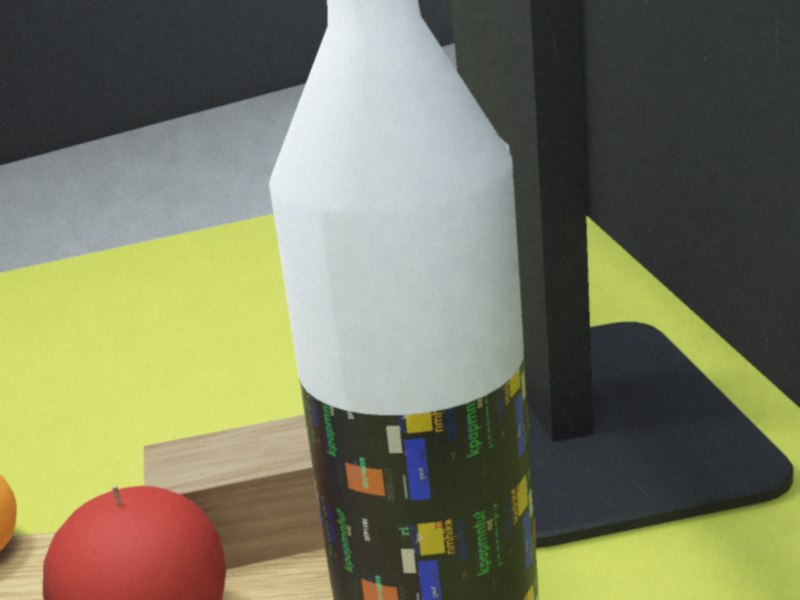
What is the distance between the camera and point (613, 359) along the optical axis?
2.400ft

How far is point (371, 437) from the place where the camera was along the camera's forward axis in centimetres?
40.3

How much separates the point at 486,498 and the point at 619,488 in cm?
20.0

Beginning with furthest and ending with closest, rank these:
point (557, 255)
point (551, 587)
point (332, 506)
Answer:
point (557, 255), point (551, 587), point (332, 506)

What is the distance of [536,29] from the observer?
551mm

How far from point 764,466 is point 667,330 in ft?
0.637

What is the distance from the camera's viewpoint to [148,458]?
1.940 feet

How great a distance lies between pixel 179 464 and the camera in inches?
22.94

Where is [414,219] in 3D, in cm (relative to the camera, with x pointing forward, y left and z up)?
(36.7, -0.5, 2.6)

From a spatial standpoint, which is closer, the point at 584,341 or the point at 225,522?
the point at 225,522

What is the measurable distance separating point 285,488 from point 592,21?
277mm

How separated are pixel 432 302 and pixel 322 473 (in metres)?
0.093

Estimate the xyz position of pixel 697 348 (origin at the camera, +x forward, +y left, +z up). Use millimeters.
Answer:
(755, -201, -33)

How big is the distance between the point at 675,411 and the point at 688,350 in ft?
0.329

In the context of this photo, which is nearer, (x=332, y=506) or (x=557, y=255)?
(x=332, y=506)

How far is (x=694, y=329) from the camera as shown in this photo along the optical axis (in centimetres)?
78.1

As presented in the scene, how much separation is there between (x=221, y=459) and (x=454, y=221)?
0.861ft

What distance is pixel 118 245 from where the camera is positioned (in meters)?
2.863

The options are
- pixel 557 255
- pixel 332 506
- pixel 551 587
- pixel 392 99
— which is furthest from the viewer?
pixel 557 255

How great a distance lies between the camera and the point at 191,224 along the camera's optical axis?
2957 millimetres

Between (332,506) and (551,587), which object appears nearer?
(332,506)

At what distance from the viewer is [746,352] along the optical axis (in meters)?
0.435

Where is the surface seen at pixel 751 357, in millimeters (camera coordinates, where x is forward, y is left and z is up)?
(431, -136, -22)
